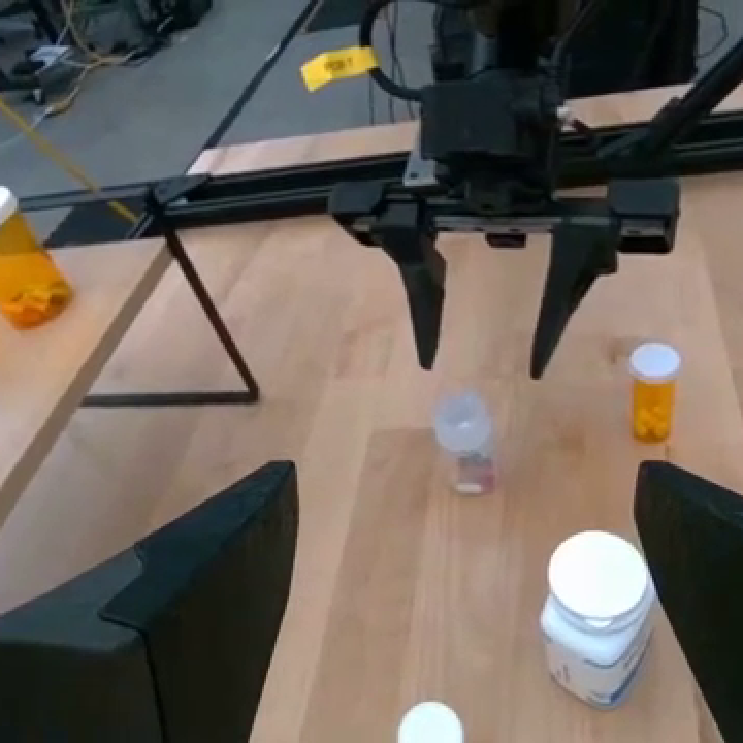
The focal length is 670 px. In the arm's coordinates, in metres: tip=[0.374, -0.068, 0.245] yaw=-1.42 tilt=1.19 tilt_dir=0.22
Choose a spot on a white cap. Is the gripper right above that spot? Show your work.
White cap: pixel (599, 616)
Spot straight below the gripper: below the picture
Offset right in the picture ≈ 0.035 m
Offset up in the picture ≈ 0.060 m
Picture right, in the arm's axes = (cos(yaw), sin(yaw)) = (cos(-1.42), sin(-1.42)) = (0.150, -0.989)
Picture up, in the arm's axes = (-sin(yaw), cos(yaw)) = (0.989, 0.150)
Move = offset right × picture right + offset up × picture up = 0.035 × (0.150, -0.989) + 0.060 × (0.989, 0.150) = (0.065, -0.026) m
New position = tip + move = (0.374, -0.068) + (0.065, -0.026) = (0.439, -0.094) m
Length of the move = √(0.065² + (-0.026)²) = 0.070 m
Lined up (within 0.02 m)? 0.070 ≥ 0.02, so no
